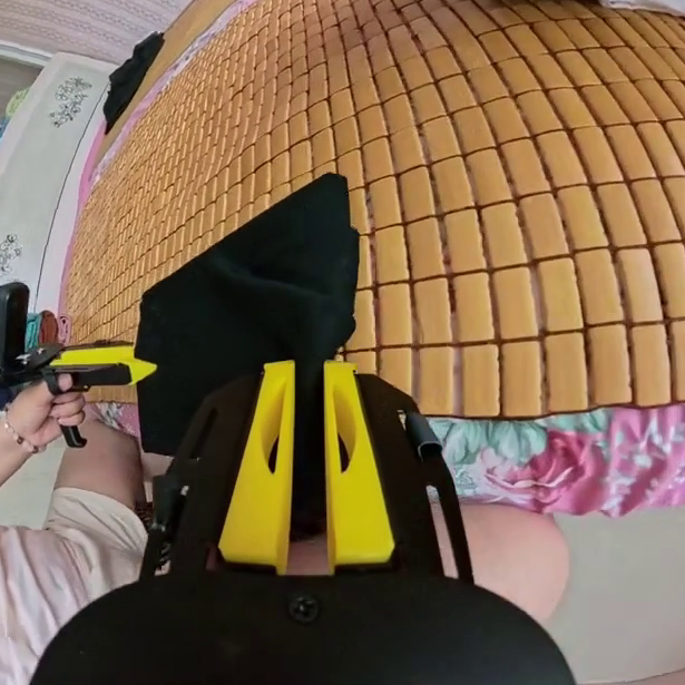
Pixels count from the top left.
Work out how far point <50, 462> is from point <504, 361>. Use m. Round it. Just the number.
1.69
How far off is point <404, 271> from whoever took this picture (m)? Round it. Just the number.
0.17
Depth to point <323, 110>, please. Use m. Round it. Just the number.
0.22
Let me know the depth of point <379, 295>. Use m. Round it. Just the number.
0.18
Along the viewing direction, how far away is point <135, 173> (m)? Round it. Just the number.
0.50
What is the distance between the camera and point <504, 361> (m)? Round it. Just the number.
0.14
